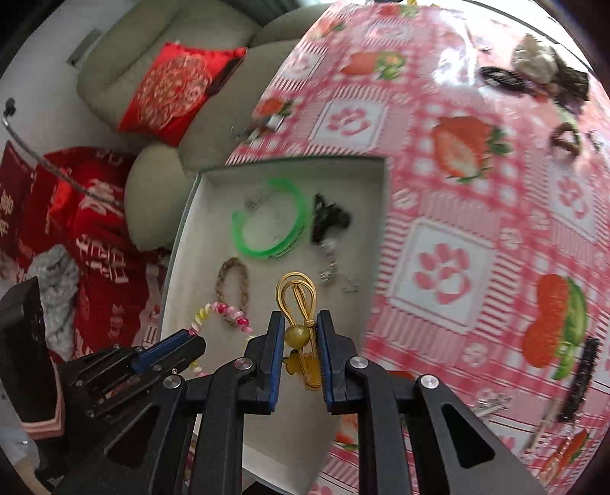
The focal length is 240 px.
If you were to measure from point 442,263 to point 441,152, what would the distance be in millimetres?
102

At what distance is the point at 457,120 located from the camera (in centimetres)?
16.2

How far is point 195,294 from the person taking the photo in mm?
252

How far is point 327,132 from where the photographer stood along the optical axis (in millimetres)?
225

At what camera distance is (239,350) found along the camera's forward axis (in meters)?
0.209

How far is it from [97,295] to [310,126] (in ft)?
3.153

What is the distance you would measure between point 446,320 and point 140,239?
0.654m

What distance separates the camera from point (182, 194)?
504mm

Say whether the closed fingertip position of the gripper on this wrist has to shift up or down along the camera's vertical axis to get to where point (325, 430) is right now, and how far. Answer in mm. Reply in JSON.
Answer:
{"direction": "down", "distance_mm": 108}

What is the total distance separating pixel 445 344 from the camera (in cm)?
14.1

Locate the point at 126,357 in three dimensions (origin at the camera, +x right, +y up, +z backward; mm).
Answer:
(-135, -76, -135)

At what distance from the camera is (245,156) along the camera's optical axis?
0.903 feet

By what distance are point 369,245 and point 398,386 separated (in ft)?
0.415

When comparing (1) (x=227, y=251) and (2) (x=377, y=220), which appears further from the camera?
(1) (x=227, y=251)

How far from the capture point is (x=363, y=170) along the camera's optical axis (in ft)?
0.573

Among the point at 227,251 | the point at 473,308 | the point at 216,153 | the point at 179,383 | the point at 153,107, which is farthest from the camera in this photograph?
the point at 153,107

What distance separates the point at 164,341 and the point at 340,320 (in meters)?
0.141

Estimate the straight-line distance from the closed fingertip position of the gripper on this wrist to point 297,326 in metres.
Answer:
0.009

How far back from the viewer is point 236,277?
0.226m

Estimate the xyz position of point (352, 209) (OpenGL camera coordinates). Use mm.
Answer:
(45, 42, -189)

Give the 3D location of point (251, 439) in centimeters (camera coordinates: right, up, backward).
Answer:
(-4.9, -18.6, -18.7)

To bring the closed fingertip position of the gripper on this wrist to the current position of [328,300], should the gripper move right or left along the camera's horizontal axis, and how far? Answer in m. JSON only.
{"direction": "right", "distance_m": 0.022}

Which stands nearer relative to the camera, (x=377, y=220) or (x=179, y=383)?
(x=179, y=383)

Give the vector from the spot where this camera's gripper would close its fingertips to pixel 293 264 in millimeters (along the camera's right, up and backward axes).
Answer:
(-5, 32, -73)

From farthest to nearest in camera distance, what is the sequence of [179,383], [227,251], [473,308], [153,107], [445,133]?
1. [153,107]
2. [227,251]
3. [445,133]
4. [473,308]
5. [179,383]

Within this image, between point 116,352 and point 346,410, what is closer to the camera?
point 346,410

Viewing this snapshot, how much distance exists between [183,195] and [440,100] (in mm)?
542
